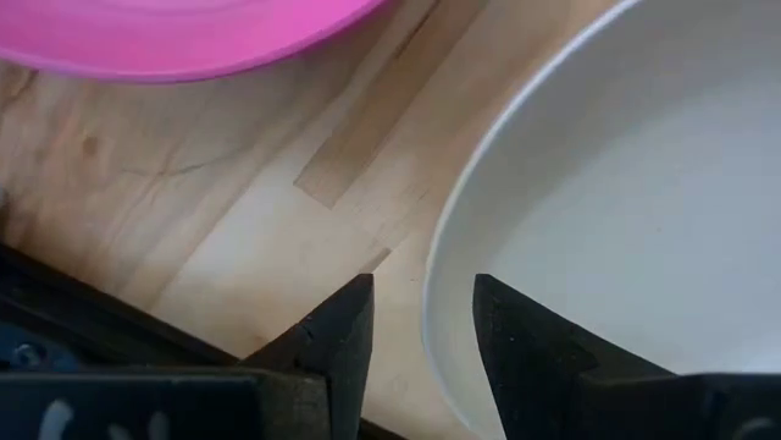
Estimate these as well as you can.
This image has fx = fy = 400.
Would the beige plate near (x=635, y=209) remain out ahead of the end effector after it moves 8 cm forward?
nope
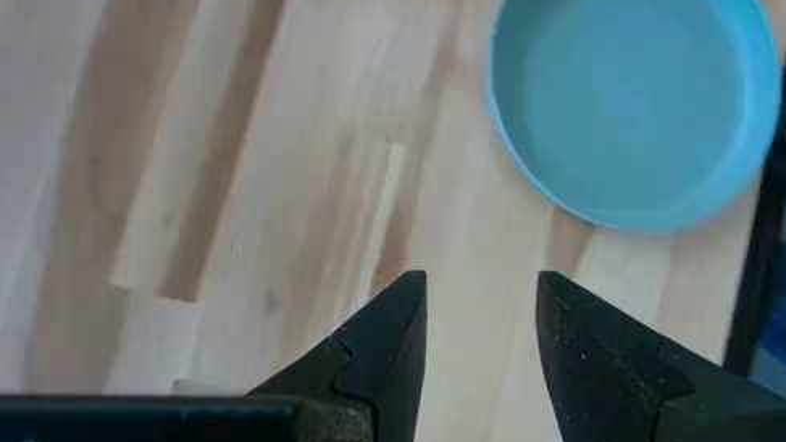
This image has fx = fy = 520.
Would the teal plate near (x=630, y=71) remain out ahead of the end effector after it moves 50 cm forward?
nope
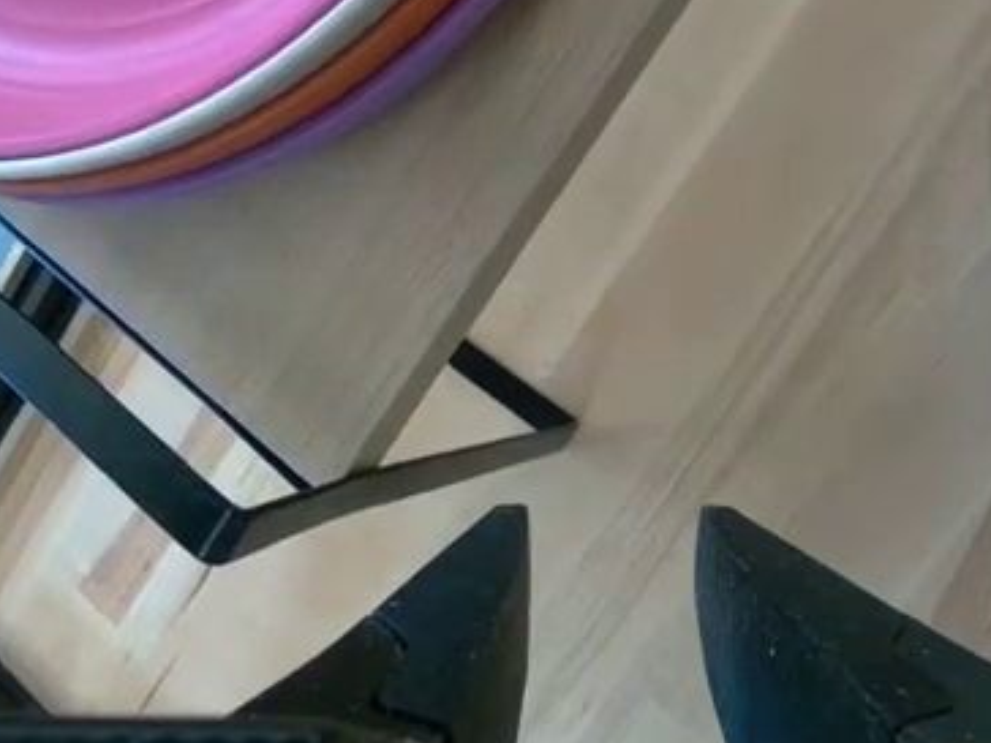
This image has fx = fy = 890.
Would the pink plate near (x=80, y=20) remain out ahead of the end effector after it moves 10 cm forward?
nope
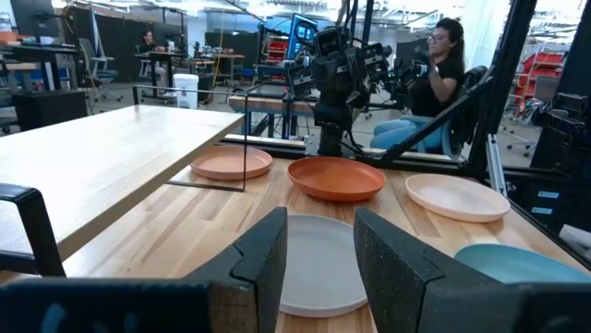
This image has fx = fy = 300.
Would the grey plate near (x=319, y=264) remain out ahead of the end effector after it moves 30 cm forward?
nope
